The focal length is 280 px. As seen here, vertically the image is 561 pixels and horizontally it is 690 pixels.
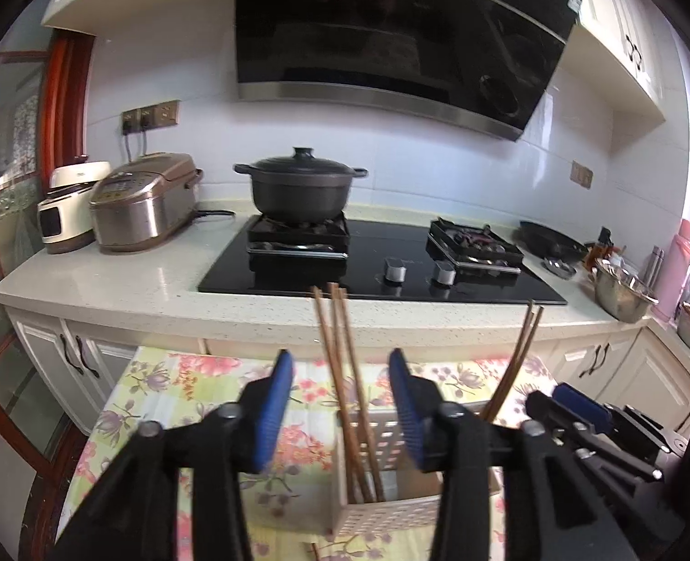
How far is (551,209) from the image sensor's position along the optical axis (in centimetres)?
96.5

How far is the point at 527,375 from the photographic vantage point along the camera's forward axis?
0.450m

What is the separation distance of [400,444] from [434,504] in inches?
3.26

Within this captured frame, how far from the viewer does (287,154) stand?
82.4 centimetres

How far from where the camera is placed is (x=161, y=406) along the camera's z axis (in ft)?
1.054

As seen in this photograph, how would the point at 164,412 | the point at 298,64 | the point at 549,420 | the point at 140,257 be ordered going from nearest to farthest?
the point at 549,420 → the point at 164,412 → the point at 140,257 → the point at 298,64

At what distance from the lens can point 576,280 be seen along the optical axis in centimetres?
69.1

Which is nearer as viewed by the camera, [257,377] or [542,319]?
[257,377]

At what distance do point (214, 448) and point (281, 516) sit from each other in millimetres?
266

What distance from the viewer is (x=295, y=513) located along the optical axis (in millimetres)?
228

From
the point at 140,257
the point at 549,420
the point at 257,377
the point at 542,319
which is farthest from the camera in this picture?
the point at 140,257

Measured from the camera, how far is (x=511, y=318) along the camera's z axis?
0.453 metres

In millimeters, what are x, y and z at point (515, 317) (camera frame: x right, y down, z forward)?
(324, 67, 461)

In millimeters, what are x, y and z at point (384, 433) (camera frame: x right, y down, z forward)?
(35, 135, 222)

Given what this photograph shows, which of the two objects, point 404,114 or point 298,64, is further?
point 404,114

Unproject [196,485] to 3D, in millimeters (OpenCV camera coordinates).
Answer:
(-37, 51, 49)

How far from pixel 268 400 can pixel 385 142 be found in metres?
0.898

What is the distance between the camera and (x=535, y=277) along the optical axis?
63.8 centimetres

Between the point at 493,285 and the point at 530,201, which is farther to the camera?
the point at 530,201

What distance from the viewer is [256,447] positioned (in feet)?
0.233

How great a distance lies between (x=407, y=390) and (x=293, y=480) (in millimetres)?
271

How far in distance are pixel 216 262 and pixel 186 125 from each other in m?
0.589

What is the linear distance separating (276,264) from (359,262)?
6.73 inches
